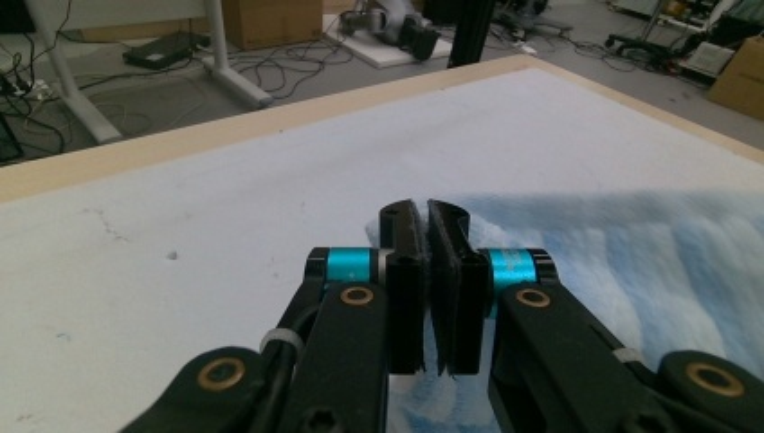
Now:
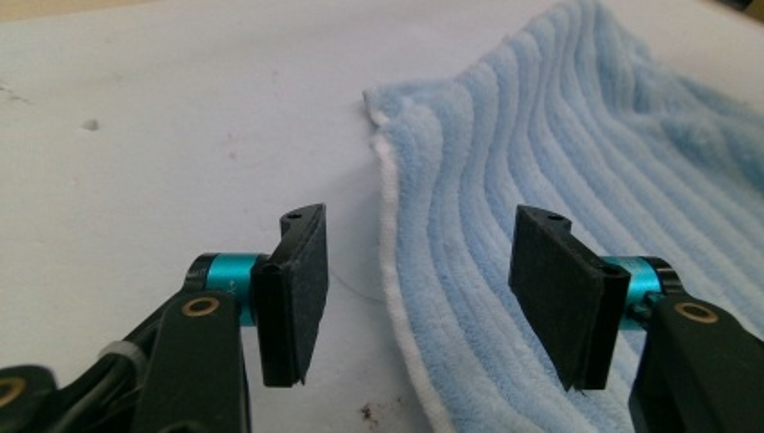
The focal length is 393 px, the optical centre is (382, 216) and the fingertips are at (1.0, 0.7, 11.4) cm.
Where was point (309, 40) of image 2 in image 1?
[326, 174]
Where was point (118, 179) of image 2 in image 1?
[195, 298]
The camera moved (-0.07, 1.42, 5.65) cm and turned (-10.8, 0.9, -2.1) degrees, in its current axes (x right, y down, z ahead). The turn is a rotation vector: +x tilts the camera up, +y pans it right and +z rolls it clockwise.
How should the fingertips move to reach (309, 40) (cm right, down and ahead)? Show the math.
Match in image 1: (326, 174)
Lens distortion: small
With the camera's turn undone = (326, 174) rotated by (10.8, -0.9, 2.1) degrees = (320, 94)
Shift in y = 94 - 40 = 54 px
Pixels from centre = 94 - 216 = -122 px
Depth = (focal length * move down - pixels from centre * move ahead) / shift = (393 * 1.42 - (-122) * 5.65) / 54 = (558.06 - (-689.3)) / 54 = 1247.36 / 54 = 23.1 cm
Right of the camera = (x - centre x) * depth / focal length = (309 - 382) * 23.1 / 393 = -4.3 cm
Down from the camera = (y - centre y) * depth / focal length = (40 - 216) * 23.1 / 393 = -10.3 cm
From the fingertips = (right, down, depth) - fingertips = (-4.3, -10.3, 23.1) - (1.0, 0.7, 11.4) = (-5.3, -11.0, 11.7) cm
Between the fingers? no
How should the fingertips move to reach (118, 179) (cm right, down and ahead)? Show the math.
Match in image 1: (195, 298)
Lens distortion: small
With the camera's turn undone = (195, 298) rotated by (10.8, -0.9, 2.1) degrees = (190, 216)
Shift in x = 190 - 118 = 72 px
Pixels from centre = 190 - 382 = -192 px
Depth = (focal length * move right - pixels from centre * move ahead) / shift = (393 * (-0.07) - (-192) * 5.65) / 72 = (-27.51 - (-1084.8)) / 72 = 1057.29 / 72 = 14.7 cm
Right of the camera = (x - centre x) * depth / focal length = (118 - 382) * 14.7 / 393 = -9.9 cm
Down from the camera = (y - centre y) * depth / focal length = (179 - 216) * 14.7 / 393 = -1.4 cm
From the fingertips = (right, down, depth) - fingertips = (-9.9, -1.4, 14.7) - (1.0, 0.7, 11.4) = (-10.9, -2.1, 3.3) cm
Between the fingers? no
